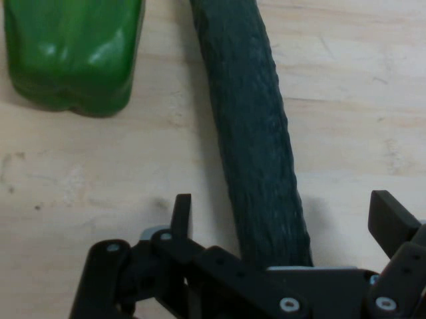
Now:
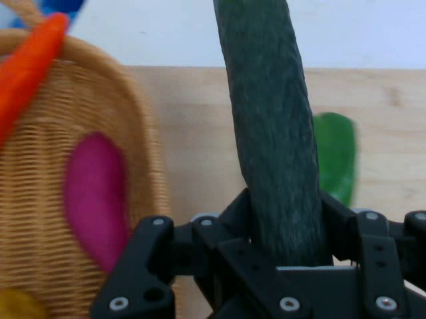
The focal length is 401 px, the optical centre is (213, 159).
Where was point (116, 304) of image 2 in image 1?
on the gripper
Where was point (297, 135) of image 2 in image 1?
moved
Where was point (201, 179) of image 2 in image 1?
out of view
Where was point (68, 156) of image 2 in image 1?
out of view
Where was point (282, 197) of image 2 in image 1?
moved
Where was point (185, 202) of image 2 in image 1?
out of view
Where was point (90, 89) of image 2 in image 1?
out of view
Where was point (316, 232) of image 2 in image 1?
moved
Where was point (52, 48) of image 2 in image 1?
out of view
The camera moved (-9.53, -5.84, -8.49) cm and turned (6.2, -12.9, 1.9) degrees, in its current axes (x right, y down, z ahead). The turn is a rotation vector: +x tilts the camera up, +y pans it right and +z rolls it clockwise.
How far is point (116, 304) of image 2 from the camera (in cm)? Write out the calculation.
Same point in image 1: it moves with the camera, so can't triangulate
Estimated depth: about 10.3 cm
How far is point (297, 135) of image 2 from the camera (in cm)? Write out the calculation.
Same point in image 1: it moved, so can't triangulate
Estimated depth: about 16.2 cm
